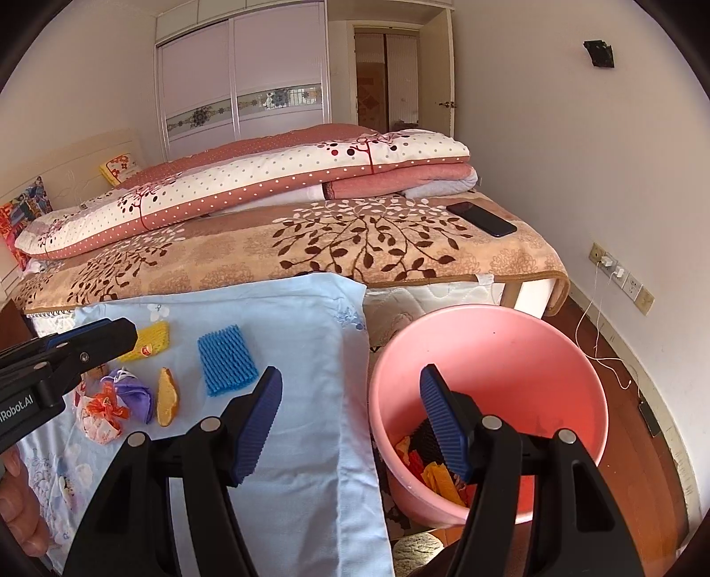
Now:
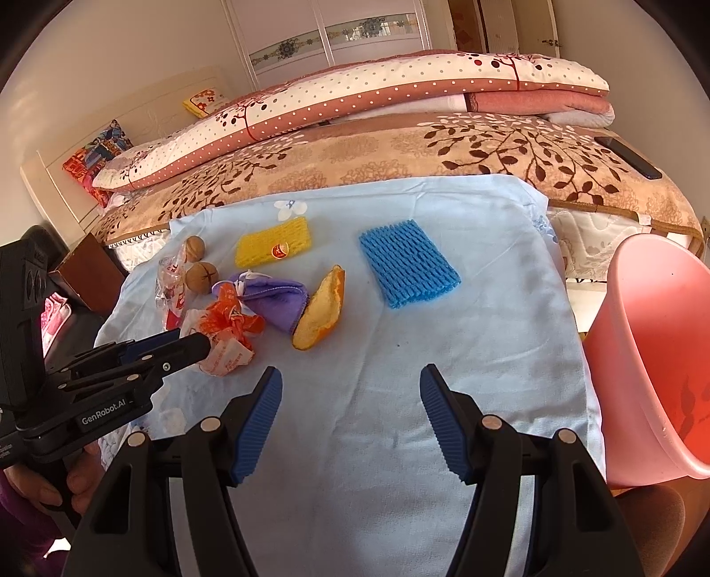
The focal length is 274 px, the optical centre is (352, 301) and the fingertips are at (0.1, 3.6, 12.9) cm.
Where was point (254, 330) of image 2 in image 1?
[123, 416]
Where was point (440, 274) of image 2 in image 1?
[243, 371]
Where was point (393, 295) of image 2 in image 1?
[211, 387]
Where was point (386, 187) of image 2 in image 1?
[225, 294]
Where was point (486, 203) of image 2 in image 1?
[298, 304]
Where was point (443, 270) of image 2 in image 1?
[246, 368]
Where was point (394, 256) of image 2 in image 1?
[216, 357]
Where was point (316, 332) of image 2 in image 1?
[169, 414]
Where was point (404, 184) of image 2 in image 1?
[238, 291]
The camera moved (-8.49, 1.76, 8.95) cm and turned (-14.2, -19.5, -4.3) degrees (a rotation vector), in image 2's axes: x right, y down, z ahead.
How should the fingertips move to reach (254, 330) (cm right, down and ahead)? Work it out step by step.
Match in image 1: (123, 416)
Lens distortion: too large to triangulate
Estimated depth: about 19.9 cm
Right of the camera: about -7.5 cm
Down from the camera: about 2.2 cm
Offset = (right, down, depth) - fingertips = (-7.5, 2.2, 19.9) - (0.1, 3.6, 12.9) = (-7.6, -1.4, 7.0) cm
Would closing now pinch that exact spot? no
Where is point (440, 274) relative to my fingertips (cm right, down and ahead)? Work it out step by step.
Match in image 1: (243, 371)
Lens distortion: too large to triangulate
Estimated depth: about 19.8 cm
Right of the camera: about 6.6 cm
Down from the camera: about -2.0 cm
Offset = (right, down, depth) - fingertips = (6.6, -2.0, 19.8) - (0.1, 3.6, 12.9) = (6.5, -5.6, 6.9) cm
Would closing now pinch that exact spot? no
